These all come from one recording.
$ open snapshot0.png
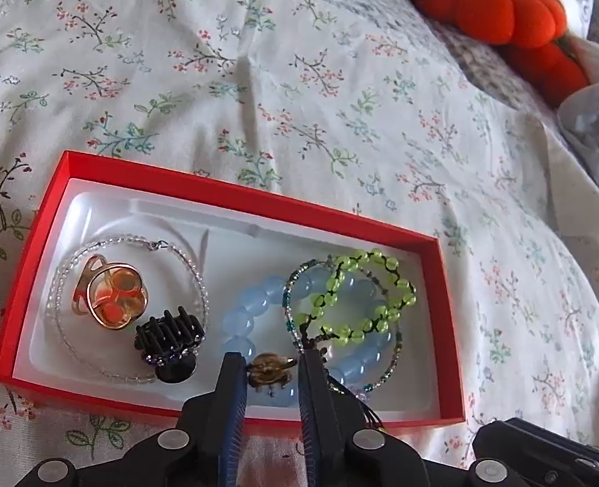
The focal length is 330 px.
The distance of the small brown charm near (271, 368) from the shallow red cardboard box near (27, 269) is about 3.6 inches.
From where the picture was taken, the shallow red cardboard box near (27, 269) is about 4.4 inches away.
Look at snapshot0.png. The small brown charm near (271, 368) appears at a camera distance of 5.1 inches.
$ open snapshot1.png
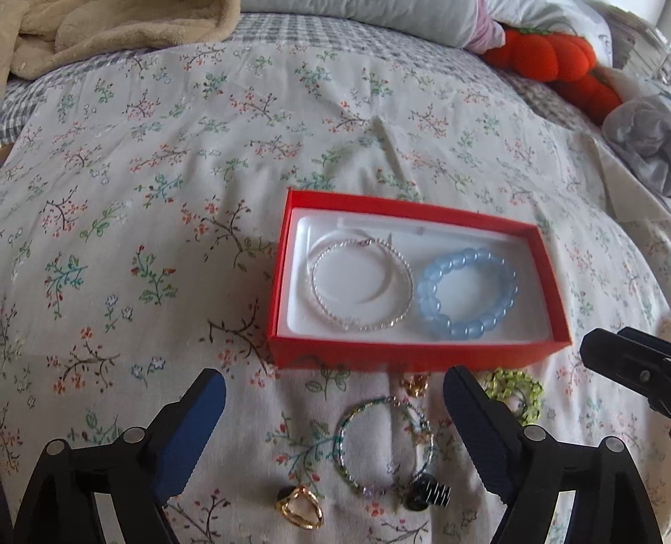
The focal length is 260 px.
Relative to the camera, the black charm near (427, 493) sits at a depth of 5.8 inches.
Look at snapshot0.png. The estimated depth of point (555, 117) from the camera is 24.3 inches.
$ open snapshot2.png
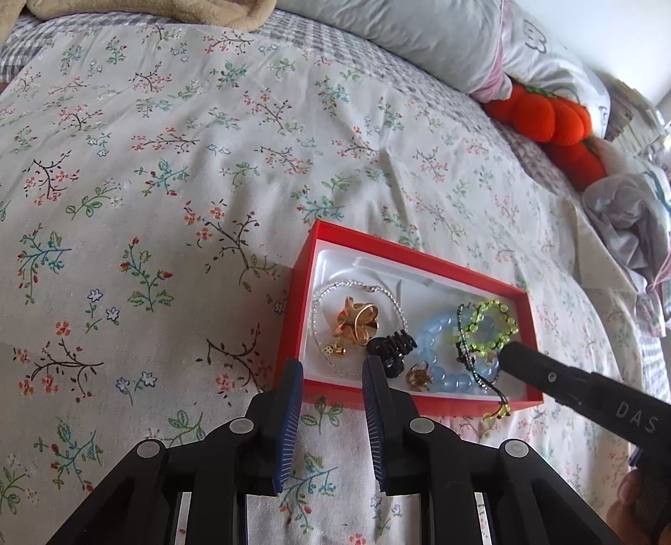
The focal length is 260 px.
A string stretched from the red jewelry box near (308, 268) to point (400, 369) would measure 3.1 inches.
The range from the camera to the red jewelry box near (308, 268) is 6.3 inches.
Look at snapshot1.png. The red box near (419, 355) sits 6.0 inches from the camera.
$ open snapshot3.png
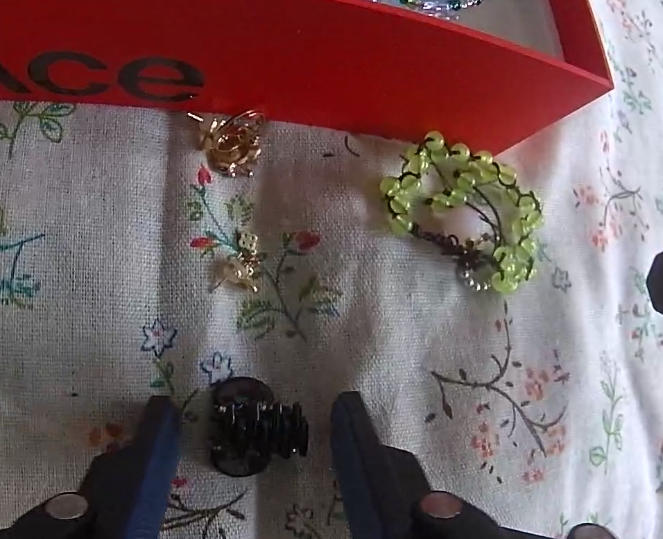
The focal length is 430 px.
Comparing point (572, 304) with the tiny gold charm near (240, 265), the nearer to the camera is the tiny gold charm near (240, 265).
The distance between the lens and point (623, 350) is 7.3 inches.
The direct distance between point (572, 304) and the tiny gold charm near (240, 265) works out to 4.7 inches.
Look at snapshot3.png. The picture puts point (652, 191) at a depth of 8.4 inches.
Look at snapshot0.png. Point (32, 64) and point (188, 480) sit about 11.5 inches from each other.
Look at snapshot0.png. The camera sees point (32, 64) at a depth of 8.6 inches.
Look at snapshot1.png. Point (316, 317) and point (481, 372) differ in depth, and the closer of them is point (316, 317).
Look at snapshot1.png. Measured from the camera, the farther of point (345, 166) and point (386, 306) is point (345, 166).
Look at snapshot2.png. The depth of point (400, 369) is 6.7 inches.
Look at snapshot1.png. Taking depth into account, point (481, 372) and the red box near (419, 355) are 3.0 inches apart.
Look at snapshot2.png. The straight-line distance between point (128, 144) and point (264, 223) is 5.9 inches.
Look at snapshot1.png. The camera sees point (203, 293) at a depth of 7.5 inches.
